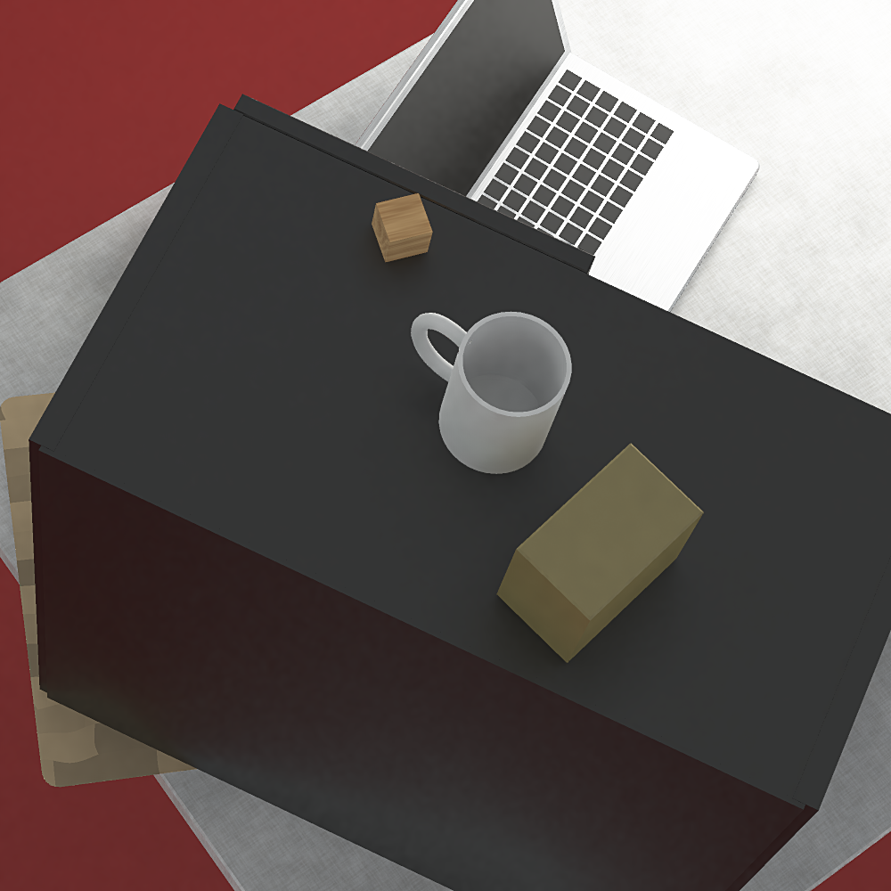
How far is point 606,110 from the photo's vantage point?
2.388 metres

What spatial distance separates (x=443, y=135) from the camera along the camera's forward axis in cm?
225.7

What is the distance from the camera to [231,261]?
1724 mm

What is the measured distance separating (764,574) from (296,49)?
5.149ft

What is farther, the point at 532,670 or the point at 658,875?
the point at 658,875

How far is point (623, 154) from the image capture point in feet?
7.785

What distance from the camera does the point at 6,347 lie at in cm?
224.4

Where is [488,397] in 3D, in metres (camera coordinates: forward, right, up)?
(1.705, 0.027, 0.030)

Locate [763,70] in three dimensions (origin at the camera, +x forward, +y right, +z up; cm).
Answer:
(244.1, 28.8, 34.0)

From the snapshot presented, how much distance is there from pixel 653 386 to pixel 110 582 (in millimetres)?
393

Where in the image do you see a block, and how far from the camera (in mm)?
[402,227], 1716 mm

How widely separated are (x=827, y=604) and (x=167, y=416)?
1.407 feet

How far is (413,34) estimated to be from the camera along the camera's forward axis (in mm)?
3141

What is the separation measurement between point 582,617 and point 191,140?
5.193 ft

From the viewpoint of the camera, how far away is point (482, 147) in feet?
7.625

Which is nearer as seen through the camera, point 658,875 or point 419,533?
point 419,533

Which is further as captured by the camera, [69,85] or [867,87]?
[69,85]

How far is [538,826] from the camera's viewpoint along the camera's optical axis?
188.1 cm
